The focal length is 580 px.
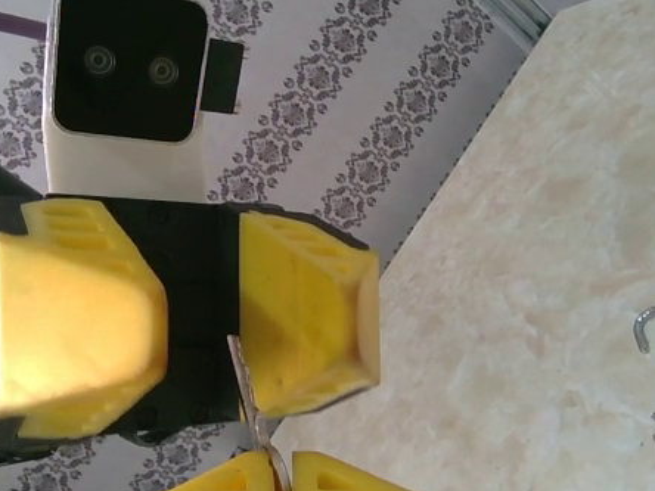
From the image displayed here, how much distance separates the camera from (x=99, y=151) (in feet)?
0.560

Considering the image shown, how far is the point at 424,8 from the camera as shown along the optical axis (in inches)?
32.30

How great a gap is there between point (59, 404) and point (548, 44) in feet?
2.617

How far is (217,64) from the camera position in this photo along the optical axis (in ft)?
0.586

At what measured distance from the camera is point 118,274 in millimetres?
95

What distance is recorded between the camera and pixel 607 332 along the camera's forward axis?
0.433 m

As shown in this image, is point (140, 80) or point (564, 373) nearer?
point (140, 80)

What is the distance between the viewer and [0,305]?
0.318 feet

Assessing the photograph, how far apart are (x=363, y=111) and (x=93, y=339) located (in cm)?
75.1

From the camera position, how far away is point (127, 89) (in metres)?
0.168

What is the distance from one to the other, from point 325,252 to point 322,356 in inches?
1.06

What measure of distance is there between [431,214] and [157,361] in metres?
0.688

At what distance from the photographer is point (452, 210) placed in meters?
0.718

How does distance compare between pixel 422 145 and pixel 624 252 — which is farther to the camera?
pixel 422 145

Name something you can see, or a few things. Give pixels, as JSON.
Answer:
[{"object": "key", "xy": [261, 431]}]

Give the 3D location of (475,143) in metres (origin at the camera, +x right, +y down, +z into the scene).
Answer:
(0.189, -0.130, 0.769)

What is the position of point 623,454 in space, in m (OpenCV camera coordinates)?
(0.181, 0.129, 0.368)

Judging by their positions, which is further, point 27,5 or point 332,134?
point 332,134
